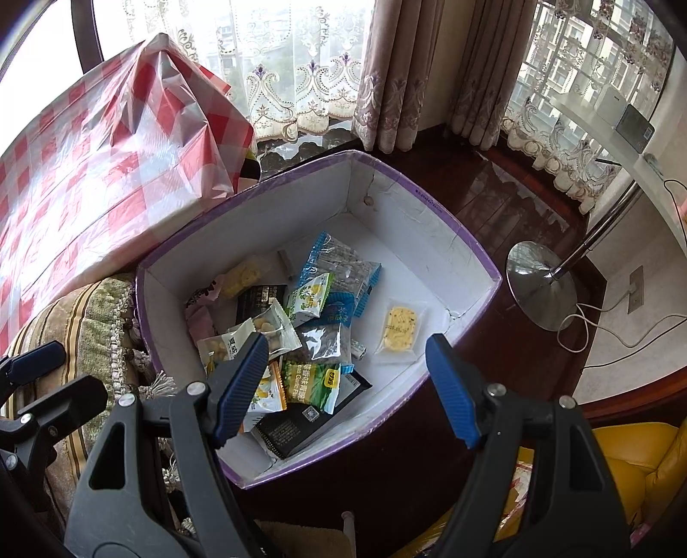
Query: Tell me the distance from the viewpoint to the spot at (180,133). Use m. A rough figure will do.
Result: 0.25 m
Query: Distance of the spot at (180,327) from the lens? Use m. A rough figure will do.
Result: 0.26 m
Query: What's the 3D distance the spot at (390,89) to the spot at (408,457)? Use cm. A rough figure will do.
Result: 128 cm
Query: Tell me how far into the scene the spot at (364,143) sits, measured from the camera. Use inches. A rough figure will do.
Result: 44 in
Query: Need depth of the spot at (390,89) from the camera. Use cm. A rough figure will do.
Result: 84 cm
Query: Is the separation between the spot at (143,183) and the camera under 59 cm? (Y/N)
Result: Y
